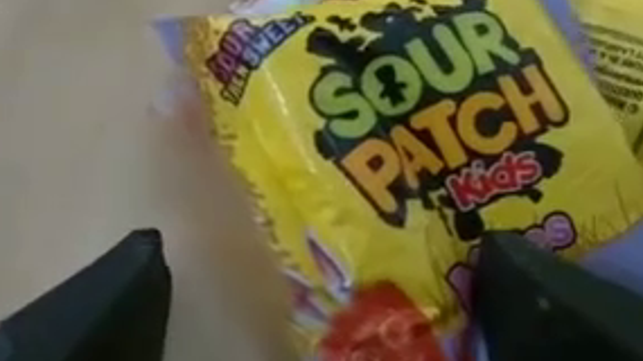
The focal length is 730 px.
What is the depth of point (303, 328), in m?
0.10
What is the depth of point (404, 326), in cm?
9.2
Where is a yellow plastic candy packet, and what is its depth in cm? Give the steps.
Pixel: (418, 131)
Endpoints: (284, 277), (628, 146)
Apparent size = √((628 - 284)² + (277 - 146)²) = 368 px
True size ≈ 5.1 cm
Distance = focal length · true size / apparent size = 730 · 5.1 / 368 = 10.1 cm
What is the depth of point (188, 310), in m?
0.10
